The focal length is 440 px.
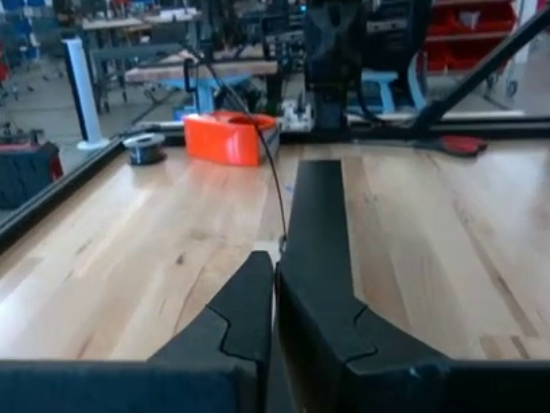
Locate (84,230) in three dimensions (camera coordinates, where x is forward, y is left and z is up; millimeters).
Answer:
(494, 224, -28)

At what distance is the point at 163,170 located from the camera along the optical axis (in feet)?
2.17

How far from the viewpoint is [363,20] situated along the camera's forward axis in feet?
1.77

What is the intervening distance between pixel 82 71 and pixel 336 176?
3324mm

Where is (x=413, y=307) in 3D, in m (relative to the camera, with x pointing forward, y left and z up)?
(0.356, -0.108, -0.079)

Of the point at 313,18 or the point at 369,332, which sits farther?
the point at 313,18

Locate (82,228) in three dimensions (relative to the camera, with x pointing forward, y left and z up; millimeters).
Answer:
(498, 228, -26)

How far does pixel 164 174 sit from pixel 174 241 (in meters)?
0.21

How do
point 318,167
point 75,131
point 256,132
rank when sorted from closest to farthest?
1. point 318,167
2. point 256,132
3. point 75,131

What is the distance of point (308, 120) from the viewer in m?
0.75

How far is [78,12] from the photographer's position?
4.25 metres

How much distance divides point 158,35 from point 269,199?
3.84m

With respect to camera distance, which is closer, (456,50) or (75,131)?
(75,131)

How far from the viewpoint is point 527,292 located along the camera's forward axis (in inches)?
14.53

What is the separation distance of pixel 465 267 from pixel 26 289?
1.320 ft

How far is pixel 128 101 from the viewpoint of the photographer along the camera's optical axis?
4.43m

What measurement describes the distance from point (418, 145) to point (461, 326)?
41.7 cm

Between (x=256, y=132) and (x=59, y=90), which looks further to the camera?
(x=59, y=90)

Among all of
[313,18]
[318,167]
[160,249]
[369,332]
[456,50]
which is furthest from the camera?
[456,50]

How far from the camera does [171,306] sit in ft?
1.20

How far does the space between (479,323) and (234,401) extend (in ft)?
1.14

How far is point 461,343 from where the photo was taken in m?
0.32

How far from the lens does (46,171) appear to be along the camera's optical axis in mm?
2517
